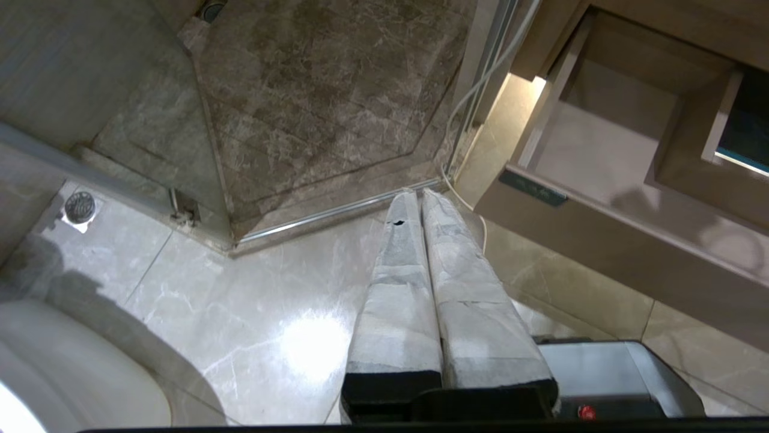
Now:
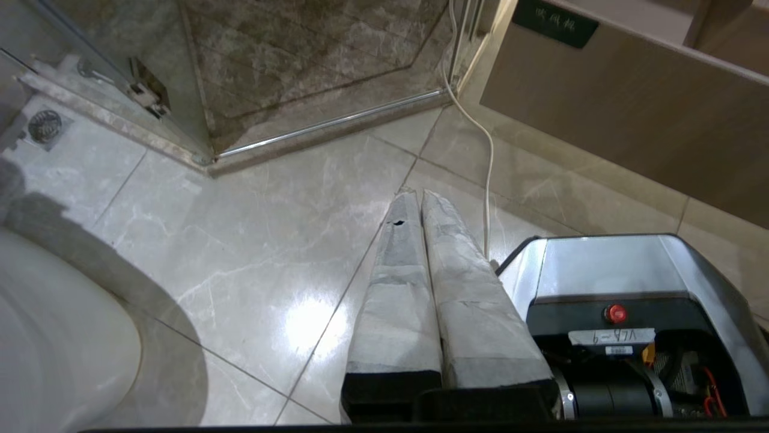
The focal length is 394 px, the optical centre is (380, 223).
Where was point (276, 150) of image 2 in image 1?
[290, 234]
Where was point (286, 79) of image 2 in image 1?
[298, 166]
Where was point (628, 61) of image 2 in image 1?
[594, 220]
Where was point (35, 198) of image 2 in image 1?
[73, 275]
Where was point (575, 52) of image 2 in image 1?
[552, 207]
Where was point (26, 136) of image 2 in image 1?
[63, 216]
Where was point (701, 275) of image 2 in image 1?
[658, 378]
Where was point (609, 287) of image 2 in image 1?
[580, 389]
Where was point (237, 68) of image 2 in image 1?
[253, 154]
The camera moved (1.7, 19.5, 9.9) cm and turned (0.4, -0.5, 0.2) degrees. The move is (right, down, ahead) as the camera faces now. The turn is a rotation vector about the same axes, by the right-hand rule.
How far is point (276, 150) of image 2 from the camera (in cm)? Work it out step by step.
In image 1: (290, 234)
Lens distortion: small
Corrected for the turn = (290, 234) rotated by (-0.4, 0.5, -0.2) degrees = (294, 237)
Parallax in y = 237 - 150 = 87 px
Pixels from centre = 237 - 223 = 14 px
Depth = (focal length · move down - pixels from centre · move ahead) / parallax = (394 · 19.5 - 14 · 9.9) / 87 = (7683 - 138.6) / 87 = 7544.4 / 87 = 86.7 cm
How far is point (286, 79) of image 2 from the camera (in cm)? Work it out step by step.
In image 1: (298, 166)
Lens distortion: small
Corrected for the turn = (298, 166) rotated by (-0.4, 0.5, -0.2) degrees = (301, 169)
Parallax in y = 169 - 79 = 90 px
Pixels from centre = 169 - 223 = -54 px
Depth = (focal length · move down - pixels from centre · move ahead) / parallax = (394 · 19.5 - (-54) · 9.9) / 90 = (7683 - (-534.6)) / 90 = 8217.6 / 90 = 91.3 cm
